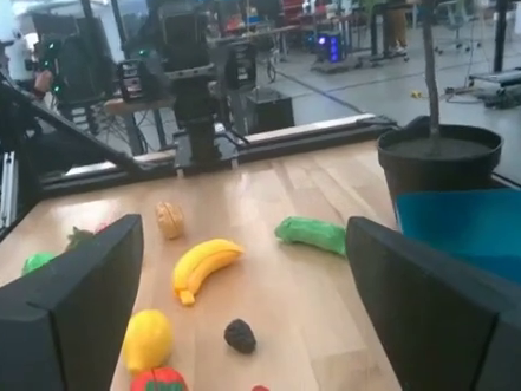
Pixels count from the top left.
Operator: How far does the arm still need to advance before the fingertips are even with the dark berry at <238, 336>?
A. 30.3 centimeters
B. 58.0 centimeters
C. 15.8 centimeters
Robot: C.
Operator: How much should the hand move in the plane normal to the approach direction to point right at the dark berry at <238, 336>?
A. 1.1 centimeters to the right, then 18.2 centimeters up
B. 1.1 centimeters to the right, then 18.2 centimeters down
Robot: B.
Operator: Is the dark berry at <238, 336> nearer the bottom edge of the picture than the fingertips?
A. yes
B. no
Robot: A.
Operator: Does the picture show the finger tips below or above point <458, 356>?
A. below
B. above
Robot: B.
